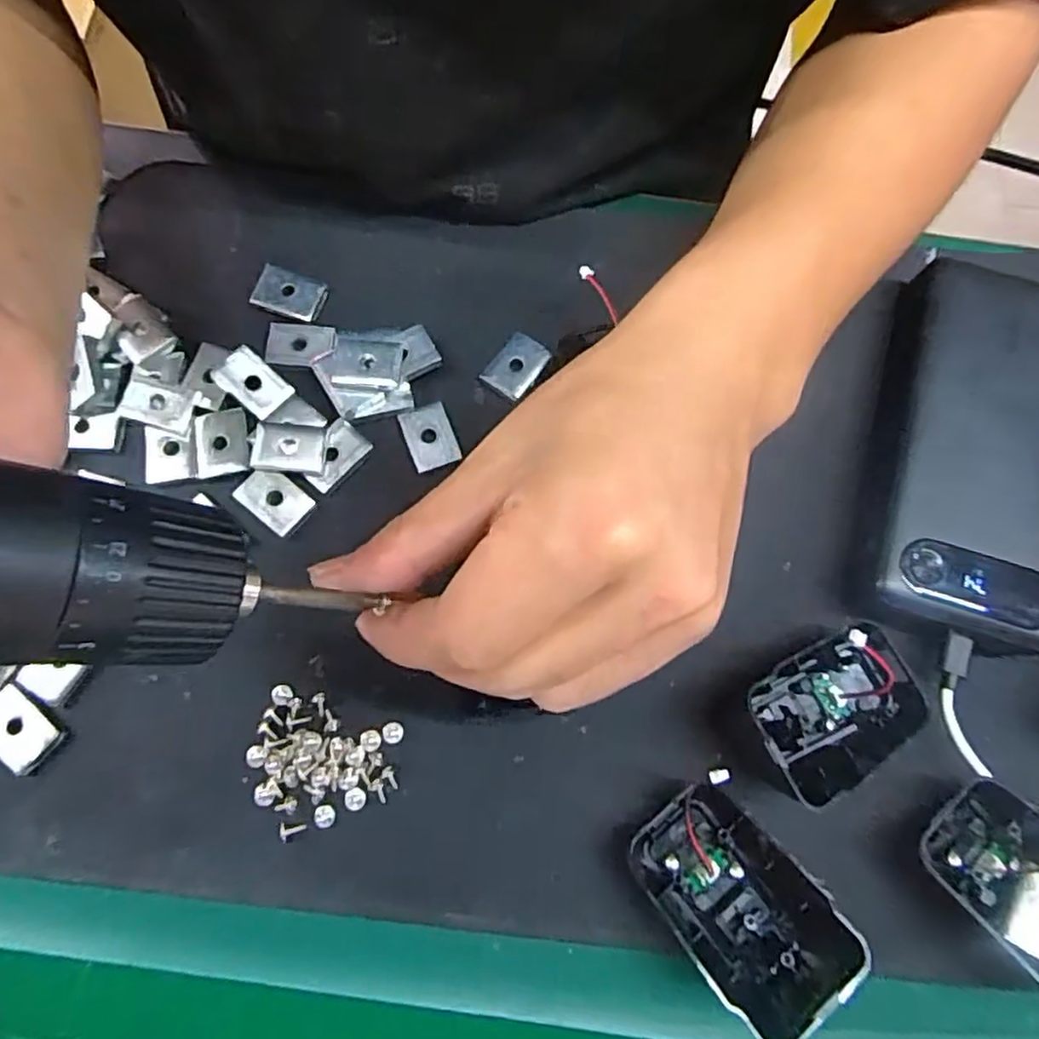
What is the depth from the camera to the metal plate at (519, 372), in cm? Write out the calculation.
Opposite edges: (538, 342), (497, 393)
Physical size across the view ≈ 2.8 cm
Apparent size = √((538 − 497)² + (393 − 342)²) = 65 px
Focal length ≈ 670 px
Depth = focal length × physical size / apparent size = 670 × 2.8 / 65 = 28.9 cm
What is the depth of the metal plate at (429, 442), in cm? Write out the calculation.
Opposite edges: (418, 408), (441, 468)
Physical size across the view ≈ 2.7 cm
Apparent size = √((441 − 418)² + (468 − 408)²) = 64 px
Depth = focal length × physical size / apparent size = 670 × 2.7 / 64 = 28.3 cm
